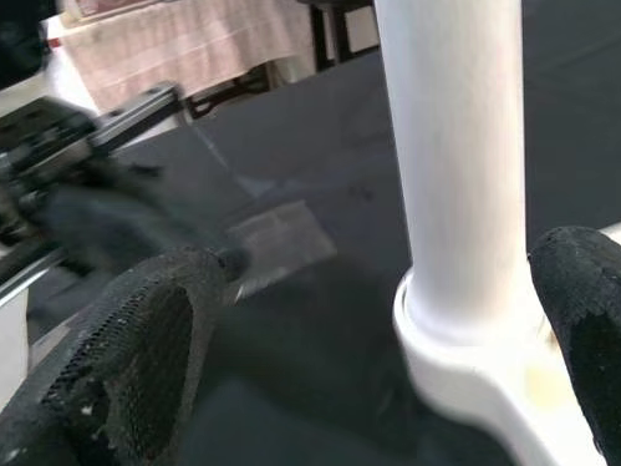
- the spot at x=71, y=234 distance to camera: 16.4cm
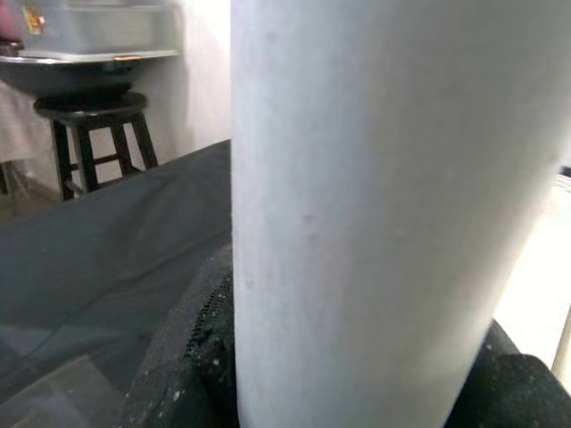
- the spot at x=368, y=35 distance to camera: 3.7cm
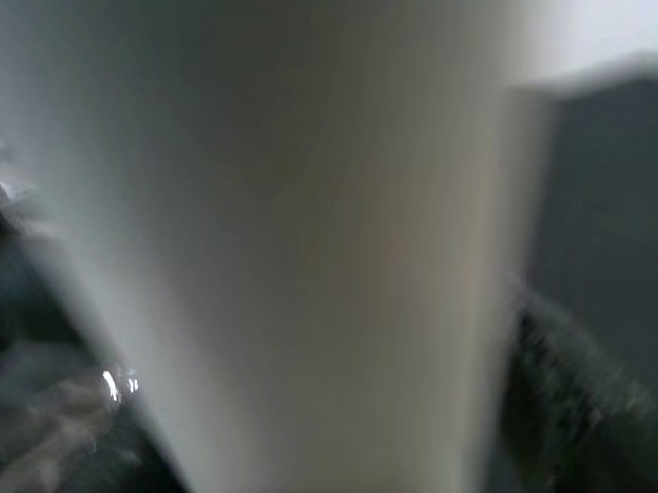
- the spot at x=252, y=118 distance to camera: 4.4cm
